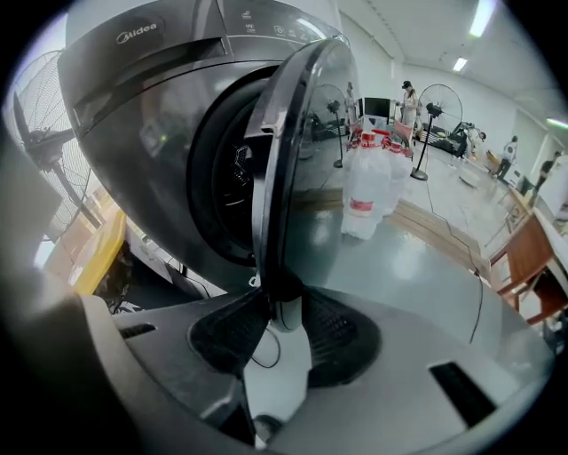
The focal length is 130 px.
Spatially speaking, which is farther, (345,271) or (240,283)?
(345,271)

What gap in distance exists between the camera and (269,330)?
0.483 m

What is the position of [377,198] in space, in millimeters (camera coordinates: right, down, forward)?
(418, -104, 537)

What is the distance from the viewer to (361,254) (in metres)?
0.641

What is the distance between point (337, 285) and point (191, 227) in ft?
1.997

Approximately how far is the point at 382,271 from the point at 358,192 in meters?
0.410

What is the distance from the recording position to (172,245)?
178 millimetres

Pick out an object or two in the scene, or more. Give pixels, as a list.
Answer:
- washing machine door (297,133)

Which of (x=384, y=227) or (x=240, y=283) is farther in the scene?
(x=384, y=227)

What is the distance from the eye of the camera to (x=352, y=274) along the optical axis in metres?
0.582

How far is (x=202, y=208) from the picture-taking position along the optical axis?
0.624 ft

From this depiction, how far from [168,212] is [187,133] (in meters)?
0.108

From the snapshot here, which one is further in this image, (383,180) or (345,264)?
(345,264)

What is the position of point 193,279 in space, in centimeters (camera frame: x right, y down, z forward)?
(-55.9, 35.4, 69.4)

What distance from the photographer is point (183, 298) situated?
1.491ft

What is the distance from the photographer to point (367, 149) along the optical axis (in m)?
0.451

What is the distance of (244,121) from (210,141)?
6.0 centimetres

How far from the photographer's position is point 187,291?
50.5 cm
